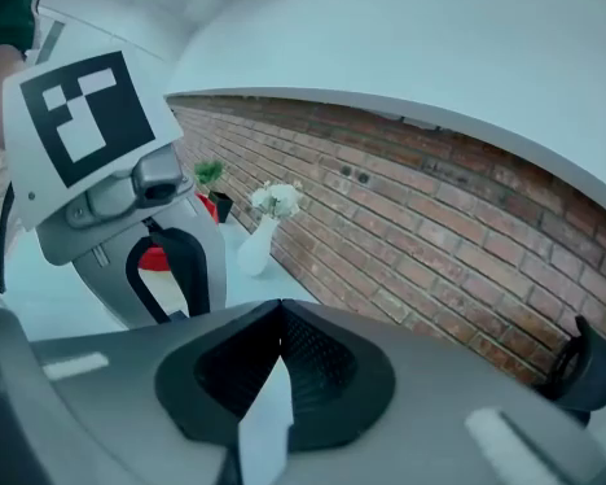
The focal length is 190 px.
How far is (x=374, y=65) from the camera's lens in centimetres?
45.2

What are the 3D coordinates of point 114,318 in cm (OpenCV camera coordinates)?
(-10.8, 5.1, 8.6)

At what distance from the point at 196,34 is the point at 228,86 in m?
3.192

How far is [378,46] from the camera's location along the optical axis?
1.431ft

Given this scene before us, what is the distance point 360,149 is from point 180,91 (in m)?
2.453

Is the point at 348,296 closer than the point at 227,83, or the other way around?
the point at 348,296

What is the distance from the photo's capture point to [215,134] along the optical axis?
124.4cm

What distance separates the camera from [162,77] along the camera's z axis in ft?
7.696

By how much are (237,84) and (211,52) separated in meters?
1.150

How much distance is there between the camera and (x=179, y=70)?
201.2 centimetres

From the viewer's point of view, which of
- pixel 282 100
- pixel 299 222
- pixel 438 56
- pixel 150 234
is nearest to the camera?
pixel 150 234

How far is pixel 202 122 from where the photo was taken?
142.2 centimetres

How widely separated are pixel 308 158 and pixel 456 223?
57.4 cm

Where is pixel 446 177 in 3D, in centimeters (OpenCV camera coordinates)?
(41.7, -17.1, 48.3)

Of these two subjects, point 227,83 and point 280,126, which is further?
point 227,83

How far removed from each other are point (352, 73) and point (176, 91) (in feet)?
8.673

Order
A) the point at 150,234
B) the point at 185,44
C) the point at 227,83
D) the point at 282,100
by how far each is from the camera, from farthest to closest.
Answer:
1. the point at 185,44
2. the point at 227,83
3. the point at 282,100
4. the point at 150,234

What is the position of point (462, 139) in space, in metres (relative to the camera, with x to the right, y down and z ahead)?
(0.480, -0.277, 0.445)

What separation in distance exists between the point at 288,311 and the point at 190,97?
277.1 centimetres

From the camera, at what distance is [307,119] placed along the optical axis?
76.5 cm

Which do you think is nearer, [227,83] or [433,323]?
[433,323]

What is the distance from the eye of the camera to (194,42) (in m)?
1.869

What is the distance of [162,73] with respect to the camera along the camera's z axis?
7.550 ft
